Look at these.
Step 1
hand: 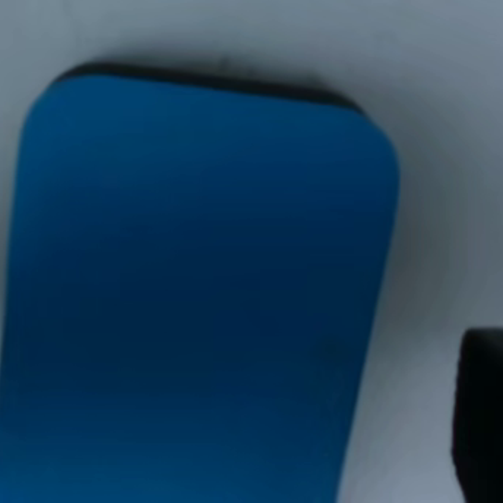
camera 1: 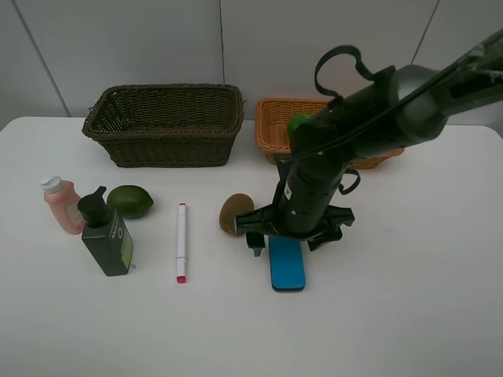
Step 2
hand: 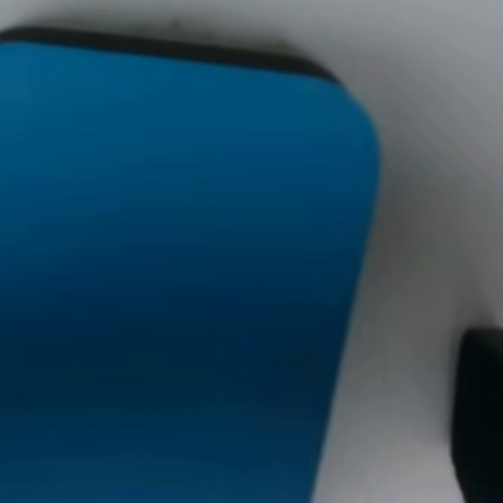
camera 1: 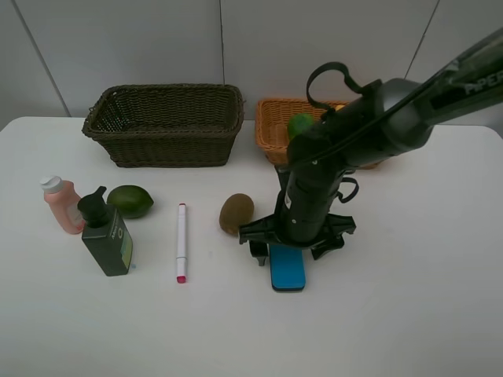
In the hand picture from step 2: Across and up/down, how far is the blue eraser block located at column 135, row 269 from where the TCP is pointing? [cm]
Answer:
Left by 0.1 centimetres; up by 1.5 centimetres
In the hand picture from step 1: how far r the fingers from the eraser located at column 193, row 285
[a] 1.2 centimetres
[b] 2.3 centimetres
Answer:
[b]
